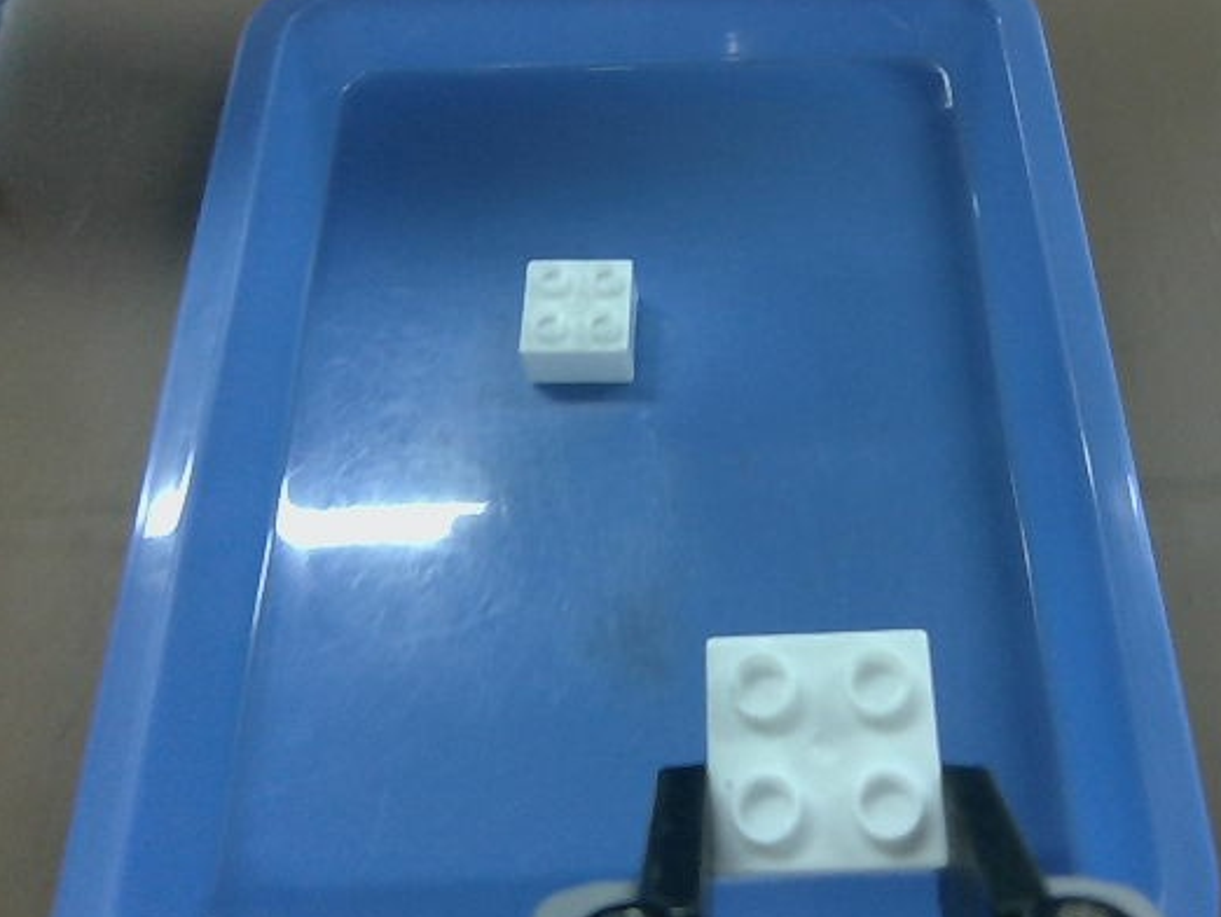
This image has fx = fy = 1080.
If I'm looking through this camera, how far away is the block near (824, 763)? ~14.7 cm
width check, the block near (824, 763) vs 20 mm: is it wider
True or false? true
